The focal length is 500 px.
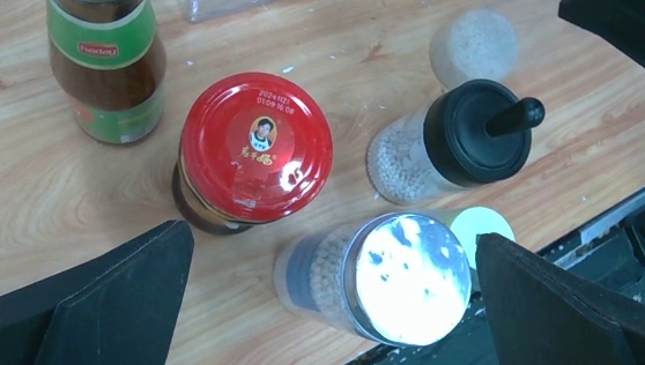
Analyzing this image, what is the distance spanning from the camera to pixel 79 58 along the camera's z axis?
0.201m

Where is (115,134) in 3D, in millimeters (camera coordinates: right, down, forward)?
(-122, -28, 296)

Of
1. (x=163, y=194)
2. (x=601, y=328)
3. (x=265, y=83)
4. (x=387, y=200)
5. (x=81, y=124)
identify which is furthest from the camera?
(x=387, y=200)

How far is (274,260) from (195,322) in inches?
2.55

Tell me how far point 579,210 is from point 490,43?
0.603 feet

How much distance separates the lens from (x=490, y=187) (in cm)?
41.3

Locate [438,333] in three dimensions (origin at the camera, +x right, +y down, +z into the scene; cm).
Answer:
(5.0, 6.4, 21.2)

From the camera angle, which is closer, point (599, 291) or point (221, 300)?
point (599, 291)

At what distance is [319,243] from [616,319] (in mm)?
195

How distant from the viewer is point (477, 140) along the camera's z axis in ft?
0.925

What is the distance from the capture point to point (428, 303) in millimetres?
212

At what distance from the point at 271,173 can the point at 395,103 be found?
209 millimetres

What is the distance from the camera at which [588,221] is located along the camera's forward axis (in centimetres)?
44.8

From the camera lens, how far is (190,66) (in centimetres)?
34.8

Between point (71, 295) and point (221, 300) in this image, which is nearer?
point (71, 295)

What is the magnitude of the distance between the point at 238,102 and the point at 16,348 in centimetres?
15.4

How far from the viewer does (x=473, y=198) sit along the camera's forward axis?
406mm

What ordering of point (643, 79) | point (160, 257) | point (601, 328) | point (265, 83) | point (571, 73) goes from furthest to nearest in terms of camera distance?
point (643, 79) > point (571, 73) > point (265, 83) > point (160, 257) > point (601, 328)

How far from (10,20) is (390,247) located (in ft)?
0.920

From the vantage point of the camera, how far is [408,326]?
0.208 meters

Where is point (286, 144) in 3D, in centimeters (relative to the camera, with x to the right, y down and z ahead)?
(-1.6, -1.6, 21.7)

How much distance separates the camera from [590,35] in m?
0.478

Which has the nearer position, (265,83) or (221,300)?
(265,83)
